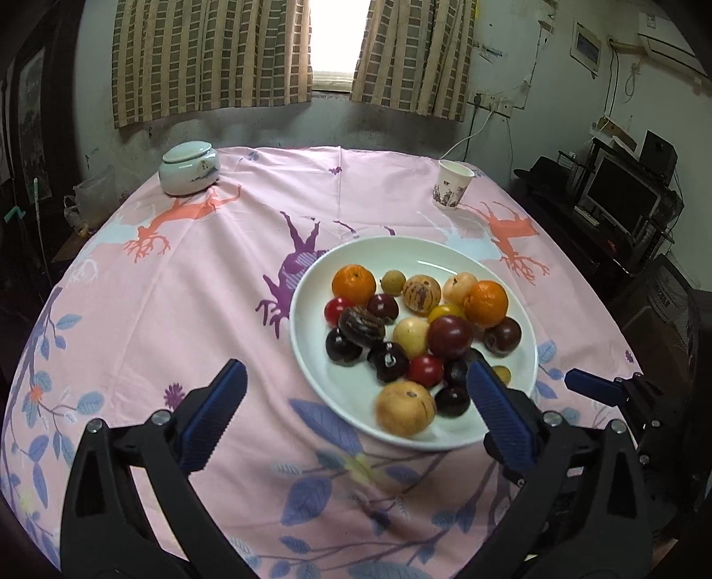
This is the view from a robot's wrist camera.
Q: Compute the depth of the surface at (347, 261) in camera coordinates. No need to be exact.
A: 31cm
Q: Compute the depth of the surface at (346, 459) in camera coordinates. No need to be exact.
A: 17cm
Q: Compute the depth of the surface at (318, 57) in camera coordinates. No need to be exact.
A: 82cm
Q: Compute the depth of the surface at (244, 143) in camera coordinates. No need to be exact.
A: 99cm
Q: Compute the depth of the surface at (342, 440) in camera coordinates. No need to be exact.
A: 19cm
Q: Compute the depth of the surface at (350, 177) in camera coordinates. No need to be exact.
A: 54cm
